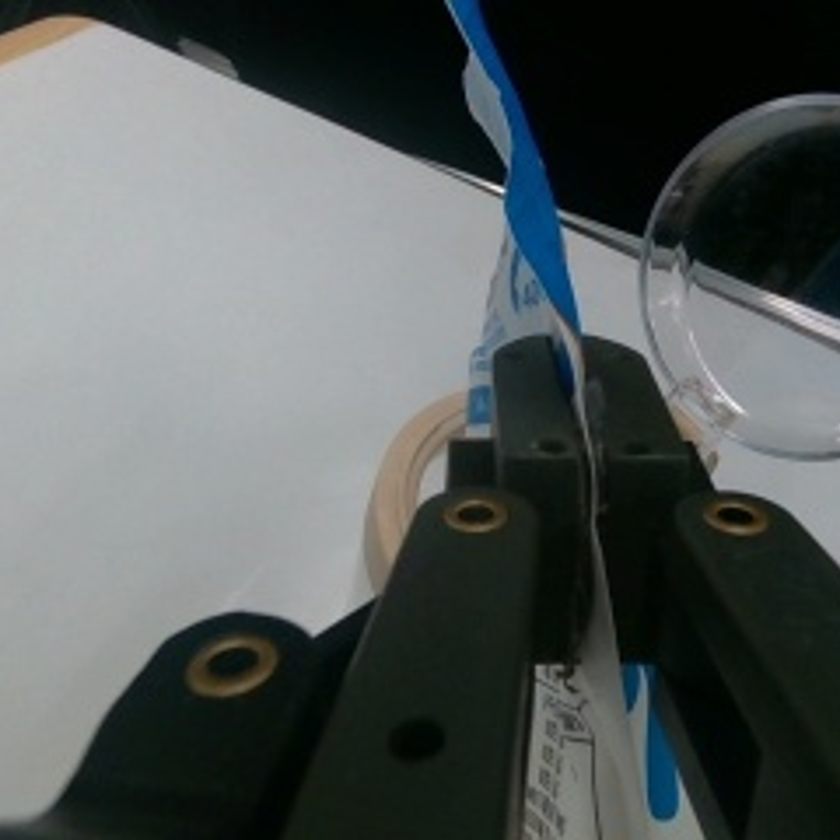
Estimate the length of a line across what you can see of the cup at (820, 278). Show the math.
True size ≈ 7.8 cm
Edge pixels: (820, 96), (820, 460)
Size in the image = 460 − 96 = 364 px
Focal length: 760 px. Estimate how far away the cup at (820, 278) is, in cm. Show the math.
Distance from the camera = focal length × true size ÷ size in the image = 760 × 7.8 ÷ 364 = 16.3 cm
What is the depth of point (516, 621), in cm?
6.4
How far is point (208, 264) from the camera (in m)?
0.331
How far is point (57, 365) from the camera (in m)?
0.277
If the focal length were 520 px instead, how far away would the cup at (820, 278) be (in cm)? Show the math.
Distance from the camera = focal length × true size ÷ size in the image = 520 × 7.8 ÷ 364 = 11.1 cm
